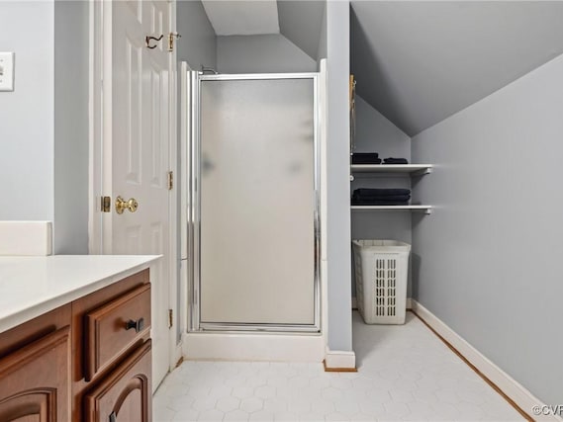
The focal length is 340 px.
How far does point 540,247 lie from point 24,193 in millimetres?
1900

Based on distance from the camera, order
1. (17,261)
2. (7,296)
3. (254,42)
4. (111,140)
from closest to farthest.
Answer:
(7,296) < (17,261) < (111,140) < (254,42)

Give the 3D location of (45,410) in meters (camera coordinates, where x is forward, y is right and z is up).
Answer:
(0.54, -0.38, -0.32)

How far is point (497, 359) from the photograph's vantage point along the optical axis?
68.3 inches

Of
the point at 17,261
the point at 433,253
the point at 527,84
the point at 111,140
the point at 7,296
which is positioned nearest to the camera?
the point at 7,296

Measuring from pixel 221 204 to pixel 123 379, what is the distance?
4.52ft

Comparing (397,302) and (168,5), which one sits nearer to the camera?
(168,5)

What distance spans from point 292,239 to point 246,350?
2.37 ft

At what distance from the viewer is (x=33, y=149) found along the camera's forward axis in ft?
3.24

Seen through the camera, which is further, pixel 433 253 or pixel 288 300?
pixel 433 253

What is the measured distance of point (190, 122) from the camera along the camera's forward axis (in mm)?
2073

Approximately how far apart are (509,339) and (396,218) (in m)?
1.54

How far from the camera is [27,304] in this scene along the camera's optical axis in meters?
0.49

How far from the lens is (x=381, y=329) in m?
2.55

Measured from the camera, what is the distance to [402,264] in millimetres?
2608

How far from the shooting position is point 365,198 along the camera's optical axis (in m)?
2.72

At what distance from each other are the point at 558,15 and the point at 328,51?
1.05 metres

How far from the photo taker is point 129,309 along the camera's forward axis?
80cm

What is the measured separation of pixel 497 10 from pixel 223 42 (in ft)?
7.47

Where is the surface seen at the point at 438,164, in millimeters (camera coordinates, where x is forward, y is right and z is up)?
(2459, 1134, 336)

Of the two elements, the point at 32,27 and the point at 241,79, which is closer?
the point at 32,27

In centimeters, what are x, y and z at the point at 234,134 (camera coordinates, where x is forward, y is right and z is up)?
(207, -29, 47)

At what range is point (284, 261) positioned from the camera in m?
2.07
